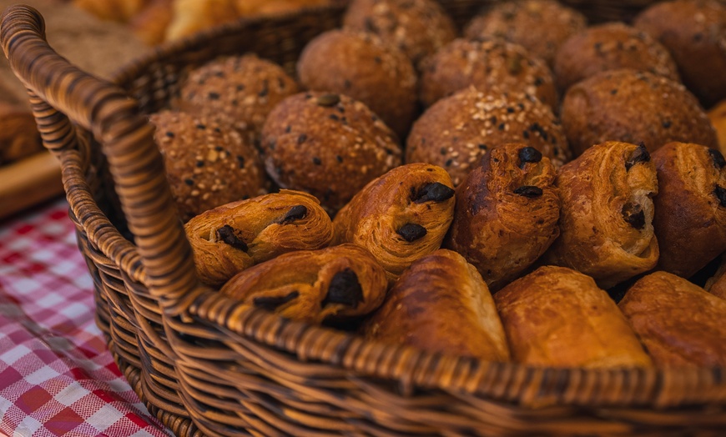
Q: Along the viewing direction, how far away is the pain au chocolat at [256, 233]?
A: 47.4 centimetres
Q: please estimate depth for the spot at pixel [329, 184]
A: 56.9 centimetres
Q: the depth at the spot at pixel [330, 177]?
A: 56.8 centimetres
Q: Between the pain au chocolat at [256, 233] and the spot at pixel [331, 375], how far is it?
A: 11.8 centimetres
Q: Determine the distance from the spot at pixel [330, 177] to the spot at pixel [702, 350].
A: 25.1 centimetres
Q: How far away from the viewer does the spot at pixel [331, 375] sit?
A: 38.0 centimetres
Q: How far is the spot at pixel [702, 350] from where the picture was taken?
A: 40.9 centimetres
